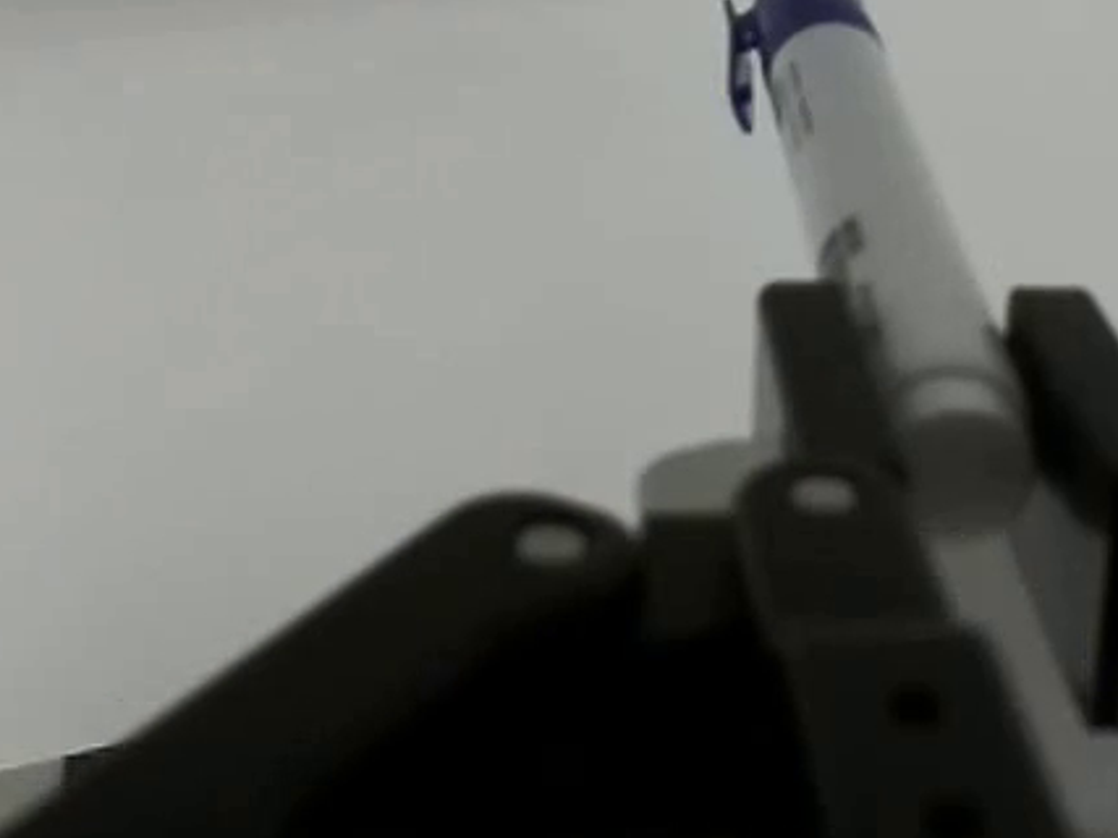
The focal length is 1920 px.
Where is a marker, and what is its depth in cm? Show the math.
Pixel: (867, 200)
Edge pixels: (817, 265), (948, 212)
Span in the image = √((948 − 817)² + (265 − 212)²) = 141 px
Real span ≈ 1.4 cm
Distance from the camera = focal length × real span / span in the image = 1920 × 1.4 / 141 = 19.1 cm
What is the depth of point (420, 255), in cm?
36.0
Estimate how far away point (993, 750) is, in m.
0.094
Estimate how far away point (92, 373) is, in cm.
38.1
